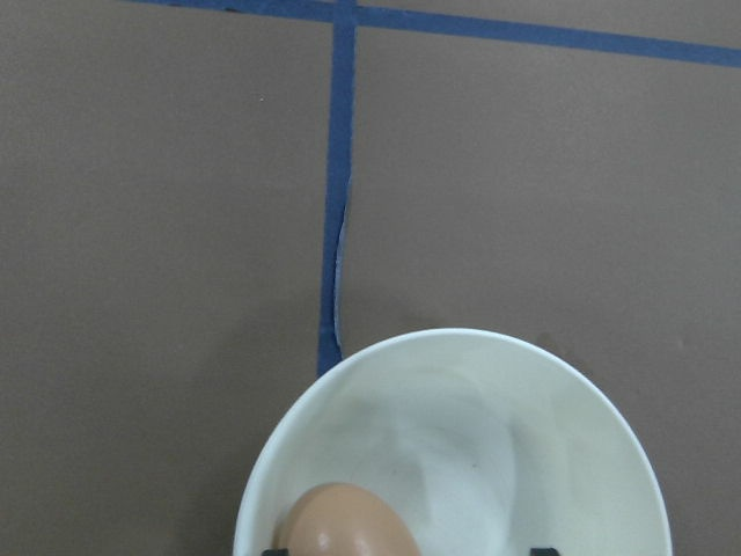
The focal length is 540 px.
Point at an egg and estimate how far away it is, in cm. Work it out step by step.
Position in the image: (338, 520)
Endpoints: (286, 519), (401, 519)
Size in pixels = 401 - 286 = 115 px
Actual size: about 3.7 cm
Depth = focal length * actual size / size in pixels = 540 * 3.7 / 115 = 17.4 cm
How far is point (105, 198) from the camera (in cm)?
20.1
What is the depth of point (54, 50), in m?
0.211
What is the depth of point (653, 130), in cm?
23.8
